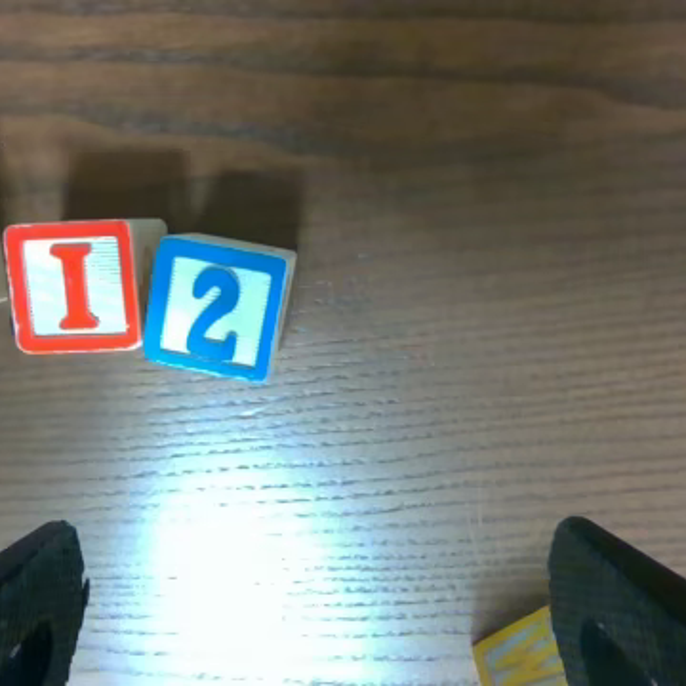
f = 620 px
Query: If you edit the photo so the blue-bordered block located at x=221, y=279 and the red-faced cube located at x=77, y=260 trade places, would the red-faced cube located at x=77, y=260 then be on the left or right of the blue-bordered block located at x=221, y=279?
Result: Right
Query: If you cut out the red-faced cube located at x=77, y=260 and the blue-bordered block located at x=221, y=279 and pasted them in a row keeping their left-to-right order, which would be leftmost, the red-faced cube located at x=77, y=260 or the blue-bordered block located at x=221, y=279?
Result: The red-faced cube
